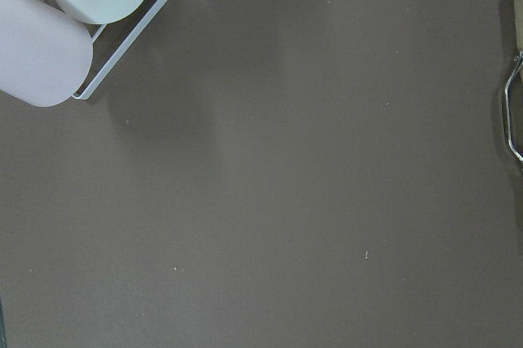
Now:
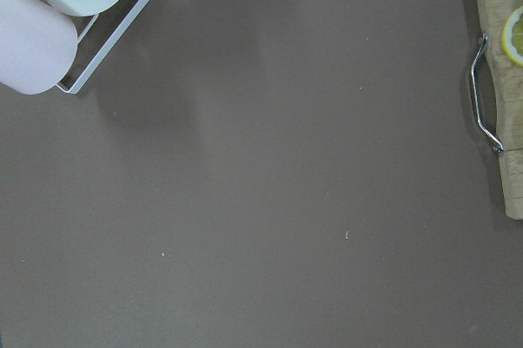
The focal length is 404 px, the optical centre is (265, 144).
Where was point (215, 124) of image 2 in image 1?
[233, 136]
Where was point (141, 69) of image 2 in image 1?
[156, 75]
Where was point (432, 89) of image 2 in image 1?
[462, 107]
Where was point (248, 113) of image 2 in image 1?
[267, 125]
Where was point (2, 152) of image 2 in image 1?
[8, 157]
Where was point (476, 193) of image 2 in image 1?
[502, 216]
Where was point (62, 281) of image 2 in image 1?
[70, 292]
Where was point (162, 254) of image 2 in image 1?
[175, 268]
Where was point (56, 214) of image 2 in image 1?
[64, 224]
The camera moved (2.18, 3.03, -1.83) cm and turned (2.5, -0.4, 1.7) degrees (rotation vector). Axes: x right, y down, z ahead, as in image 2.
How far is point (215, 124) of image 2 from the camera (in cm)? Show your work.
Match in image 1: (233, 136)
Lens distortion: small
Corrected for the turn = (233, 136) rotated by (-2.5, 0.4, -1.7) degrees = (236, 155)
Parallax in y = 155 - 124 = 31 px
Pixels from centre = 155 - 144 = 11 px
Depth = (focal length * move down - pixels from centre * move ahead) / parallax = (404 * 3.03 - 11 * (-1.83)) / 31 = (1224.12 - (-20.13)) / 31 = 1244.25 / 31 = 40.1 cm
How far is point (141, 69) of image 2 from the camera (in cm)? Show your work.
Match in image 1: (156, 75)
Lens distortion: small
Corrected for the turn = (156, 75) rotated by (-2.5, 0.4, -1.7) degrees = (158, 96)
Parallax in y = 96 - 69 = 27 px
Pixels from centre = 96 - 144 = -48 px
Depth = (focal length * move down - pixels from centre * move ahead) / parallax = (404 * 3.03 - (-48) * (-1.83)) / 27 = (1224.12 - 87.84) / 27 = 1136.28 / 27 = 42.1 cm
